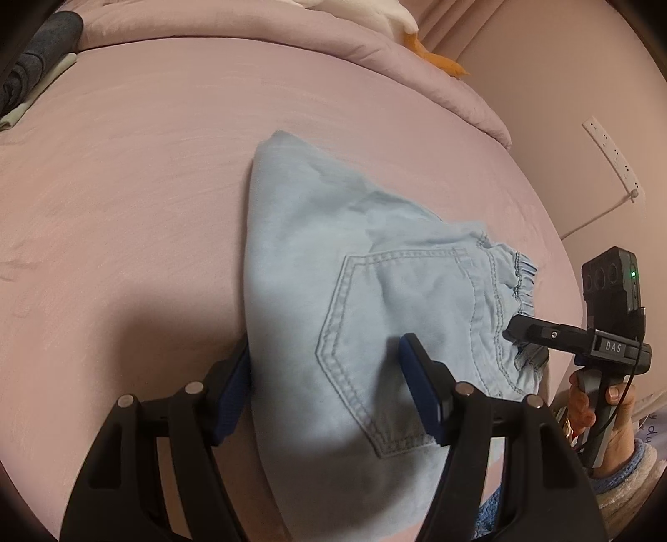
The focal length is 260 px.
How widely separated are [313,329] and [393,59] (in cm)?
55.2

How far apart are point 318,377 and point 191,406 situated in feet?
0.16

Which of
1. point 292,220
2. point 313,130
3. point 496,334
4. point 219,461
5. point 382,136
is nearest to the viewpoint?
point 219,461

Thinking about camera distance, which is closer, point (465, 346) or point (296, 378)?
point (296, 378)

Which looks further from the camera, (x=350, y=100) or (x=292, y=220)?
(x=350, y=100)

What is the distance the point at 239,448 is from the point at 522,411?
10.8 centimetres

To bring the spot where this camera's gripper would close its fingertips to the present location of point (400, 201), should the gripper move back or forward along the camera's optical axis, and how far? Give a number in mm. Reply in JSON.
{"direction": "forward", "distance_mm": 26}

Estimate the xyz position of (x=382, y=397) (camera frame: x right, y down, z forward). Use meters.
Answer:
(0.021, 0.053, 0.099)

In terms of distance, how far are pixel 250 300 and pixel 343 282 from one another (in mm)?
42

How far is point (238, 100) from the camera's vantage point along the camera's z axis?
185mm

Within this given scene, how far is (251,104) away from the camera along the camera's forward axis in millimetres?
189

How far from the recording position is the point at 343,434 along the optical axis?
0.09 metres

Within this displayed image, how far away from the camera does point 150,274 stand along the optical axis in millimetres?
98

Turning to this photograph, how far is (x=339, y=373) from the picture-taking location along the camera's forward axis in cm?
9.6

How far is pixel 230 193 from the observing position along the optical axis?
0.14 meters

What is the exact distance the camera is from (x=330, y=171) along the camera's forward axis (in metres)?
0.14

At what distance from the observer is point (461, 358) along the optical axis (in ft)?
0.41

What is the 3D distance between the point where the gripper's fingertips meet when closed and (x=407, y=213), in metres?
0.09

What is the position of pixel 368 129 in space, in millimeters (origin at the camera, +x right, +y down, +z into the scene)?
(38, -159, 251)

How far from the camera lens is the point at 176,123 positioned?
14.4 centimetres

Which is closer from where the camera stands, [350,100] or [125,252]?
[125,252]

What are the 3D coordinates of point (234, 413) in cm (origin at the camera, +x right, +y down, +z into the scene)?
(-3.5, 4.9, 7.4)

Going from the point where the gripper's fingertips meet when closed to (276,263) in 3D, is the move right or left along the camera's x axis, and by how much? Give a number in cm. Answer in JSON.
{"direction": "left", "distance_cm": 2.5}

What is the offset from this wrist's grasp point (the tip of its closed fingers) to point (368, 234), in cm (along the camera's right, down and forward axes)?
(1.9, -5.5, 0.6)

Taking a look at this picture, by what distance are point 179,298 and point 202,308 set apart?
0.47 inches

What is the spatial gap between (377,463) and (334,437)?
0.02 meters

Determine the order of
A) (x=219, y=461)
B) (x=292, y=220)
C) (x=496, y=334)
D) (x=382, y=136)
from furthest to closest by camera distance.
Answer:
(x=382, y=136) > (x=496, y=334) > (x=292, y=220) > (x=219, y=461)
